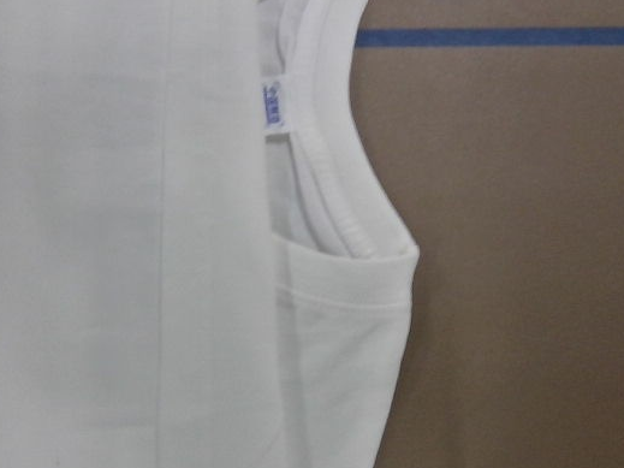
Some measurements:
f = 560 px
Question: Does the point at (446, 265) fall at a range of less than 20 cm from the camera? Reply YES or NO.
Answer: NO

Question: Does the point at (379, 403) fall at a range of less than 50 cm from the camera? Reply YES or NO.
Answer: YES

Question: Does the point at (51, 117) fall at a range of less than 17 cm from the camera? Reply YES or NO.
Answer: NO

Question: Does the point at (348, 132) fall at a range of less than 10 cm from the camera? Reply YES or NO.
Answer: NO

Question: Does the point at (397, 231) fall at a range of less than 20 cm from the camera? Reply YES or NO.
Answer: NO

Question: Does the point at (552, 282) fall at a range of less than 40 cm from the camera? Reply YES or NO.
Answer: YES

